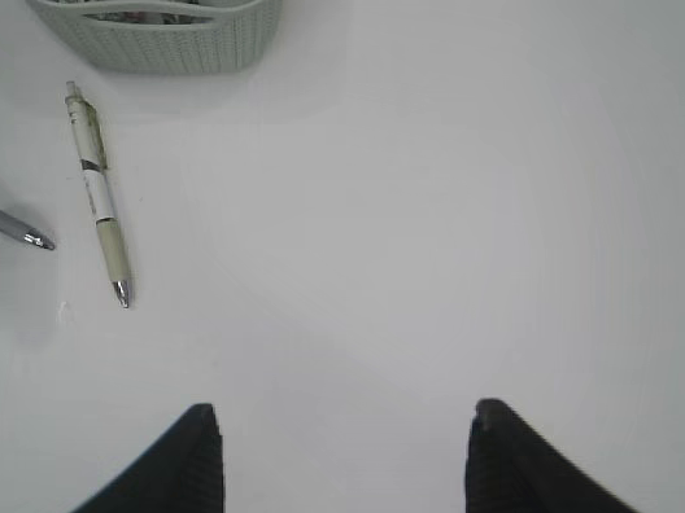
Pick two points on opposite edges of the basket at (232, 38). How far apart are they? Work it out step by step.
Physical size ≈ 12.2 cm
Edges: (60, 37), (271, 37)
Apparent size = 271 - 60 = 211 px
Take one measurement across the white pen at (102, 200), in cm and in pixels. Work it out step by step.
Physical size ≈ 14.8 cm
Edges: (75, 86), (128, 307)
Apparent size = √((128 - 75)² + (307 - 86)²) = 227 px
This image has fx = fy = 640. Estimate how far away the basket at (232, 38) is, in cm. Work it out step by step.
Distance = focal length · physical size / apparent size = 640 · 12.2 / 211 = 37.0 cm
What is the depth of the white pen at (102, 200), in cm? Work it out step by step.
Distance = focal length · physical size / apparent size = 640 · 14.8 / 227 = 41.7 cm
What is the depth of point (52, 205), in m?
0.400
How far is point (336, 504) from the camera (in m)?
0.389
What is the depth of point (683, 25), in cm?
46.9
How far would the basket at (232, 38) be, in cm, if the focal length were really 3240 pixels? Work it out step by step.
Distance = focal length · physical size / apparent size = 3240 · 12.2 / 211 = 187.3 cm
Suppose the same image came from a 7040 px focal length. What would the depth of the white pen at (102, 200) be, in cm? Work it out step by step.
Distance = focal length · physical size / apparent size = 7040 · 14.8 / 227 = 459.0 cm
